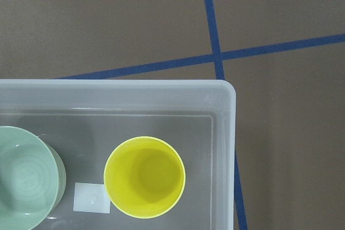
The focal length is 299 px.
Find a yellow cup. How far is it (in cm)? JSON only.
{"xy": [144, 177], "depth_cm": 35.6}
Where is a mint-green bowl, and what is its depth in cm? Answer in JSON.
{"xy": [16, 182], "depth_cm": 36.6}
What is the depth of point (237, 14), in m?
0.36
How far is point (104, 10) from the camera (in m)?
0.37
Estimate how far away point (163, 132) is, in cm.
36.3
